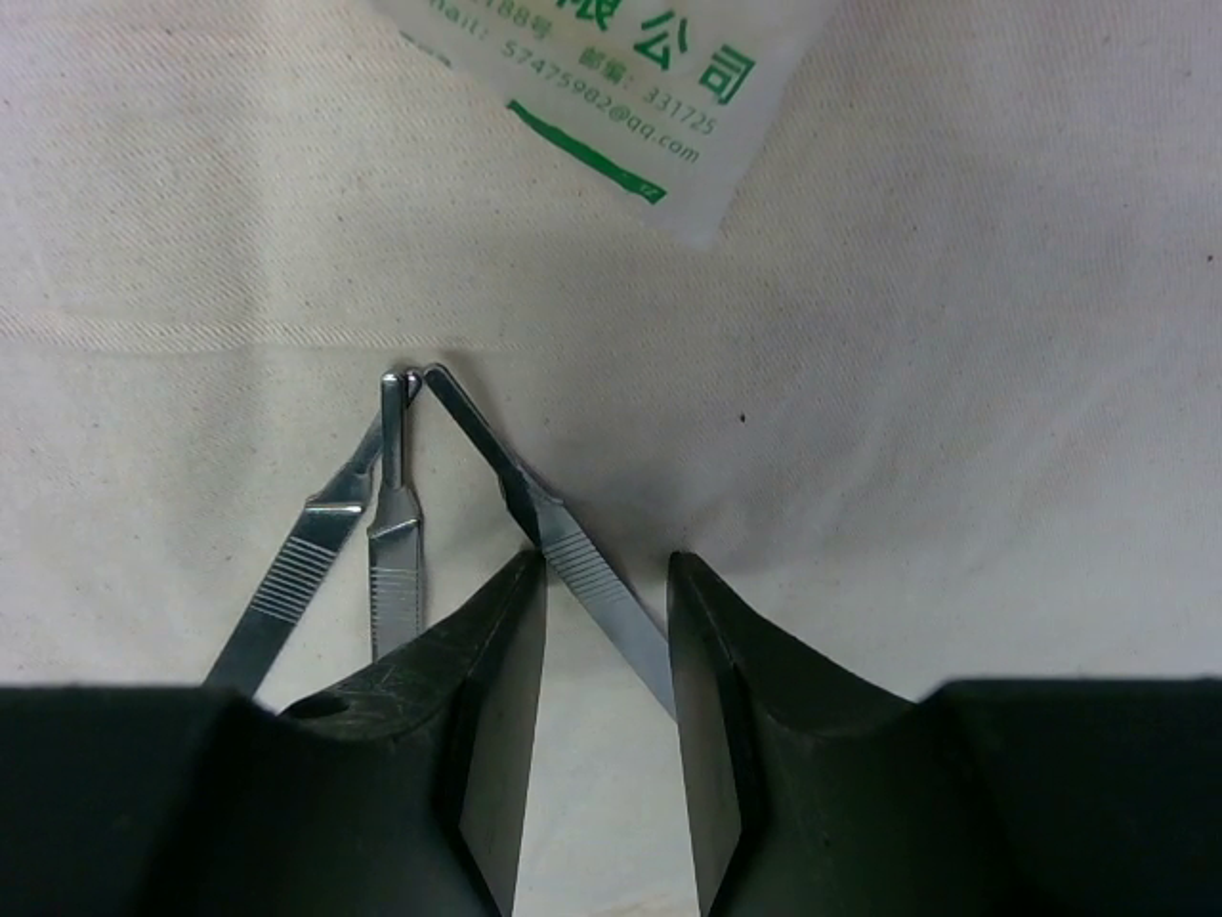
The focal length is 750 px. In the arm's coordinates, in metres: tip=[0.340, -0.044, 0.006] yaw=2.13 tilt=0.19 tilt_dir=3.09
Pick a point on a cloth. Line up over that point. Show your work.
Cloth: pixel (923, 402)
Spot straight below the gripper: (592, 550)
Offset right in the image ~ 0.056 m
Offset up in the image ~ 0.037 m
Image right, in the arm's axes = (cos(yaw), sin(yaw)) = (cos(2.13), sin(2.13)) = (-0.531, 0.848)
Image up, in the arm's axes = (-sin(yaw), cos(yaw)) = (-0.848, -0.531)
Move = offset right * image right + offset up * image up = 0.056 * (-0.531, 0.848) + 0.037 * (-0.848, -0.531) = (-0.061, 0.028) m
Target = tip + move = (0.340, -0.044) + (-0.061, 0.028) = (0.279, -0.016) m
Distance to move = sqrt((-0.061)**2 + 0.028**2) = 0.067 m
Lined up before moving (within 0.02 m)? 0.067 >= 0.02, so no
